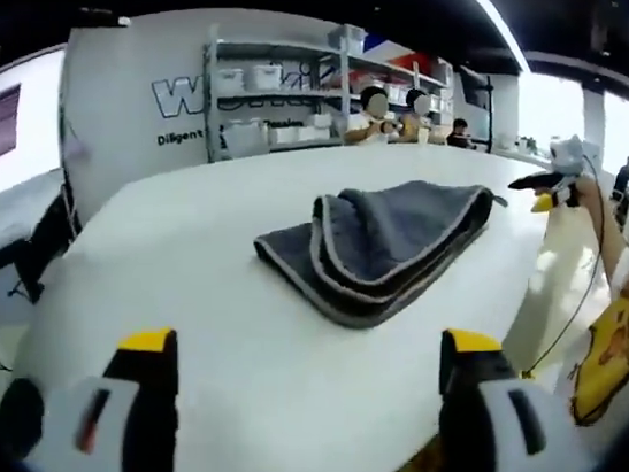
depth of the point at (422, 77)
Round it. Roughly 312 cm from the viewpoint.
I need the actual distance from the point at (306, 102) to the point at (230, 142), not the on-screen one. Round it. The distance is about 187 cm.
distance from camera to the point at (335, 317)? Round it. Depth: 18 cm.
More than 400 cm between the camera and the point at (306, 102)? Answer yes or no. no
